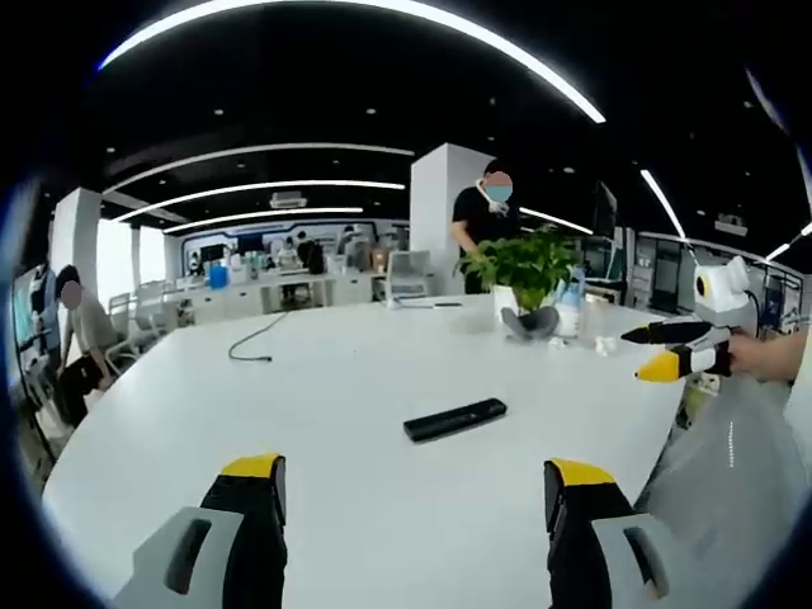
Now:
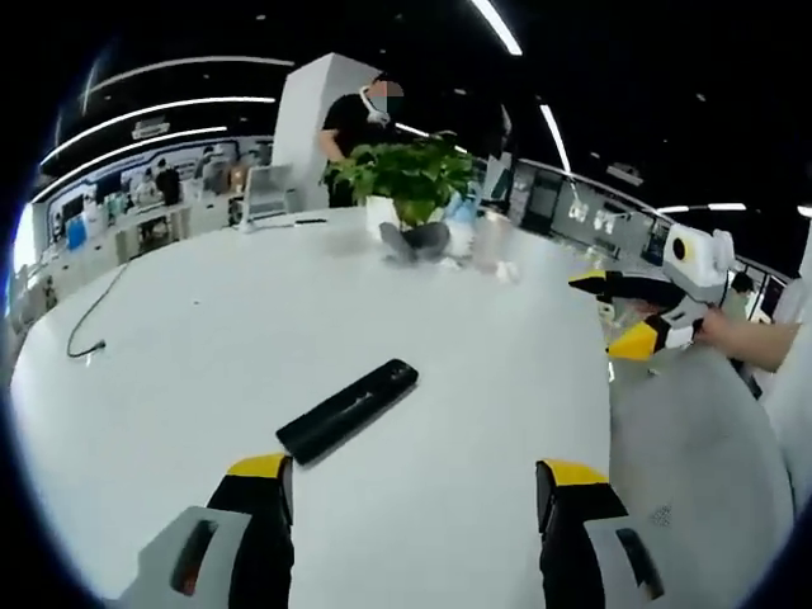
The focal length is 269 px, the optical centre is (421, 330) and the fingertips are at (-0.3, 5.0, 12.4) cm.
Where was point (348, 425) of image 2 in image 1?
[454, 427]
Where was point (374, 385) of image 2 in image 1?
[477, 410]
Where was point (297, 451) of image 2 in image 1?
[416, 432]
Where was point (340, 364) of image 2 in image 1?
[458, 398]
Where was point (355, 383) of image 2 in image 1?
[465, 407]
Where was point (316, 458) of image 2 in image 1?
[425, 440]
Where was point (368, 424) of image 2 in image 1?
[467, 431]
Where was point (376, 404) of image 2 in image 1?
[475, 420]
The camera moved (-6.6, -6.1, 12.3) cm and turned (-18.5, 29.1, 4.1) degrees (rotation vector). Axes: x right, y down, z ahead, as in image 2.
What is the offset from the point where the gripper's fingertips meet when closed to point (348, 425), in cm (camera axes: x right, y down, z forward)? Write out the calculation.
Match in image 1: (454, 427)
Lens distortion: small
With the camera's turn undone = (454, 427) rotated by (18.5, -29.1, -4.1) degrees = (317, 340)
Parallax in y = 340 − 425 = -85 px
Pixels from centre = 340 − 330 = 10 px
Depth = (focal length × move down − pixels from centre × move ahead) / parallax = (269 × (-6.1) − 10 × 12.3) / (-85) = (-1640.9 − 123) / (-85) = -1763.9 / (-85) = 20.8 cm
Right of the camera ≈ -6.0 cm
Down from the camera ≈ 7.8 cm
Offset = (right, down, depth) − fingertips = (-6.0, 7.8, 20.8) − (-0.3, 5.0, 12.4) = (-5.7, 2.8, 8.4) cm
Between the fingers? no
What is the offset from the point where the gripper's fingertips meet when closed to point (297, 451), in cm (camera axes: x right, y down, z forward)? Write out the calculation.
Match in image 1: (416, 432)
Lens distortion: too large to triangulate
Depth ≈ 17.6 cm
Right of the camera ≈ -9.5 cm
Down from the camera ≈ 9.2 cm
Offset = (right, down, depth) − fingertips = (-9.5, 9.2, 17.6) − (-0.3, 5.0, 12.4) = (-9.2, 4.2, 5.2) cm
Between the fingers? no
